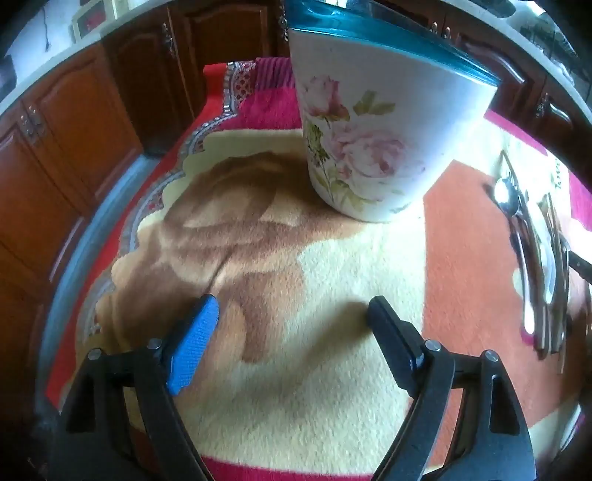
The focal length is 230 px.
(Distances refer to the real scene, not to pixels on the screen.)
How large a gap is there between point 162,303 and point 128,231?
73mm

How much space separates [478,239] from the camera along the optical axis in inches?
5.12

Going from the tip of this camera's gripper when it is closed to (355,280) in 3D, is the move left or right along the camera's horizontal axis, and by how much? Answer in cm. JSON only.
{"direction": "right", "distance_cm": 3.4}

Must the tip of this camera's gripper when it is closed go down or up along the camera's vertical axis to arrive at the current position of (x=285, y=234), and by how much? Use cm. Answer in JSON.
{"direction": "up", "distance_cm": 3.9}

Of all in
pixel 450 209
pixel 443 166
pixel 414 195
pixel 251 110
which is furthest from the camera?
pixel 251 110

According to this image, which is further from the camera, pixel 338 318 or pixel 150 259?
pixel 150 259

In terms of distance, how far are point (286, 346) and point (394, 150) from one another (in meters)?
0.102

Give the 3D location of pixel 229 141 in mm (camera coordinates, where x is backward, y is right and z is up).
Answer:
(-192, -59, 94)

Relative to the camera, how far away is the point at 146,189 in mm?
168

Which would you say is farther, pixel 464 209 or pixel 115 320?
pixel 464 209

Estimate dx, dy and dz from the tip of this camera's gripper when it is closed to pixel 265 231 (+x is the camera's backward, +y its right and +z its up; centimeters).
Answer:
(-0.4, -1.6, 4.1)

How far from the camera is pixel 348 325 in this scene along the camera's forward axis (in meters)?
0.104

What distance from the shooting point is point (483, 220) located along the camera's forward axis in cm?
14.0

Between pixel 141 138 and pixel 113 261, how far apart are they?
1.097 metres

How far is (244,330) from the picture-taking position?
0.336 feet

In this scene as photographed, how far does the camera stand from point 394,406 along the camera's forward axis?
8.0 centimetres

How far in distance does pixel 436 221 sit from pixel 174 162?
8.89 inches

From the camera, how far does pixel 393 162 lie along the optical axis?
9.6 cm

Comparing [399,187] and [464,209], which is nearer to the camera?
[399,187]

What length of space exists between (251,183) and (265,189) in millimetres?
13

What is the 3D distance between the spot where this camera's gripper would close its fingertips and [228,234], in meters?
0.056

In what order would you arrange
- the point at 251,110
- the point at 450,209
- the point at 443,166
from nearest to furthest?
the point at 443,166 < the point at 450,209 < the point at 251,110

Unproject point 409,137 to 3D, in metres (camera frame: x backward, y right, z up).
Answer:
(-0.080, 0.049, 0.044)

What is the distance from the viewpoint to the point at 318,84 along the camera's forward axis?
8.4 cm

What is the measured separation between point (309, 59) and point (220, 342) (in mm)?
138

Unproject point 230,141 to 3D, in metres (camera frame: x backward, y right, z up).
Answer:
(-0.192, -0.058, 0.094)

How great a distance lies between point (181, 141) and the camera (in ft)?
0.667
